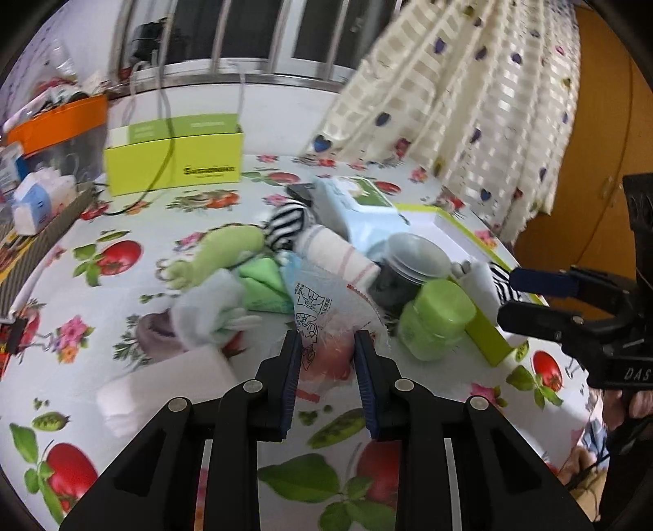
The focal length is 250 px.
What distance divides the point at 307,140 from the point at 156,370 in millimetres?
614

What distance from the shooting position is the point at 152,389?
11.7 cm

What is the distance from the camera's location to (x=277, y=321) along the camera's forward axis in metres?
0.213

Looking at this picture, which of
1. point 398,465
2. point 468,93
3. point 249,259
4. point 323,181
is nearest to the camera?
point 398,465

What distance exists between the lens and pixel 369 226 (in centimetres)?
26.4

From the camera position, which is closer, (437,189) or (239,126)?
(239,126)

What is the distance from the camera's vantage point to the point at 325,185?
31.4 centimetres

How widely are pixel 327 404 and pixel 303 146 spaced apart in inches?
23.84

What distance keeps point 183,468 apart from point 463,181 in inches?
39.05

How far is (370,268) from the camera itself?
0.708 feet

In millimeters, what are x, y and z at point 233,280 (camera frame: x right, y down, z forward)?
(-67, 5, 177)

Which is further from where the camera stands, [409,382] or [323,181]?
[323,181]

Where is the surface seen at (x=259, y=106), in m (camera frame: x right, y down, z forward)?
(-0.157, -0.401, 0.490)

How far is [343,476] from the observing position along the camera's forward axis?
12.3cm

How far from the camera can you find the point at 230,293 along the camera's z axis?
17.0cm

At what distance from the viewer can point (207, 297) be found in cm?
16.0

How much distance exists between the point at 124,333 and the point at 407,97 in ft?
2.292

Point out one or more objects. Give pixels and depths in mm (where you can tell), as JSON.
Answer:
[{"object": "clear printed plastic bag", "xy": [323, 327]}, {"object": "striped sock", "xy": [286, 221], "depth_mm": 231}, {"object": "green cloth", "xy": [261, 282], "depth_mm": 234}, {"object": "green plush toy", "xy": [229, 249], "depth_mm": 209}]
